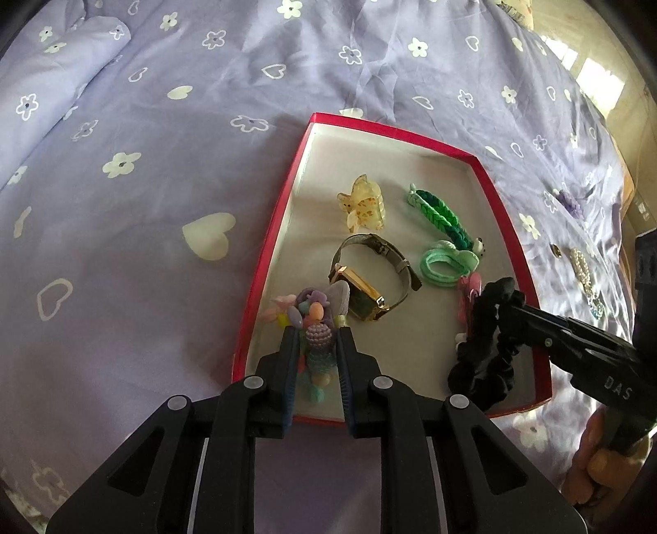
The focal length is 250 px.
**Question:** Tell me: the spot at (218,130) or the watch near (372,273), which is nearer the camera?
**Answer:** the watch near (372,273)

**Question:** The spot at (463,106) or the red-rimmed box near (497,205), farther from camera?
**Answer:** the spot at (463,106)

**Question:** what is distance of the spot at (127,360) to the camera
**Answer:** 10.6 cm

